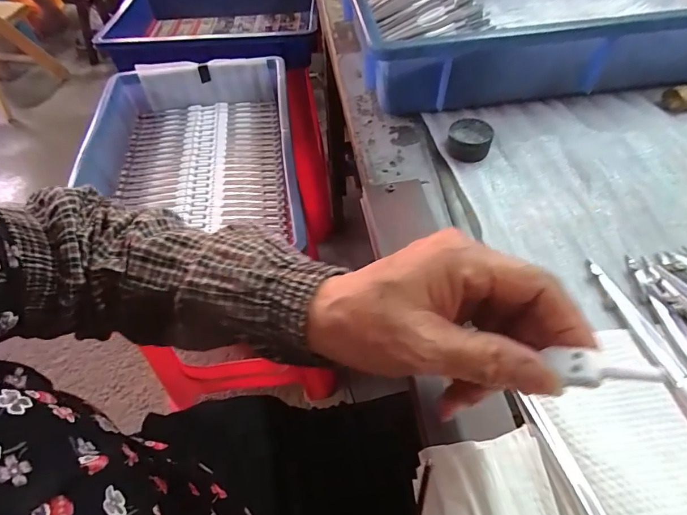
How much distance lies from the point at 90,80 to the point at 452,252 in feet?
9.087

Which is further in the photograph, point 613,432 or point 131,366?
point 131,366

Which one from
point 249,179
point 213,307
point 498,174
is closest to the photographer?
point 213,307

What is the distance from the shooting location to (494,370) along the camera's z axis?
165mm

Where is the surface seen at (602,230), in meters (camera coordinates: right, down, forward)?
(0.195, -0.020, 0.306)

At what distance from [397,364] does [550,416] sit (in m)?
0.111

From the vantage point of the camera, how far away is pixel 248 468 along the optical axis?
41.5cm

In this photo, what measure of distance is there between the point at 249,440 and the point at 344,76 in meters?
0.424

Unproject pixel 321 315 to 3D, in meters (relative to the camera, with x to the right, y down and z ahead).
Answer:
(-0.010, 0.026, 0.178)

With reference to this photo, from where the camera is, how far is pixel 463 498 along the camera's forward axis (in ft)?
0.655

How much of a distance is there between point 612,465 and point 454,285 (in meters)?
0.134

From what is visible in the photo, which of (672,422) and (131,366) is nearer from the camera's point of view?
(672,422)

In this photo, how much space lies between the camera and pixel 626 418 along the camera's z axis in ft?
0.724

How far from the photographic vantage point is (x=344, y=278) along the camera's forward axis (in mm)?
188

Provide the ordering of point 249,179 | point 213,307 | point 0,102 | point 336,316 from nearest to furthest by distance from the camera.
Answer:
point 336,316 < point 213,307 < point 249,179 < point 0,102

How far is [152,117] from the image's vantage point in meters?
0.706

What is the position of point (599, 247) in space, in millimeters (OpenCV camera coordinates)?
(186, -7, 296)

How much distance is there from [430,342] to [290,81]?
2.589 feet

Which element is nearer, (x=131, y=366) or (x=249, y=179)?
(x=249, y=179)

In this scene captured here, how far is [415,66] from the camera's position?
35.5 cm

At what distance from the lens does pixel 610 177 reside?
1.109 ft

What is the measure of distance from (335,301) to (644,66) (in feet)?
1.371

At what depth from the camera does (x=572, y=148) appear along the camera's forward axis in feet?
1.197
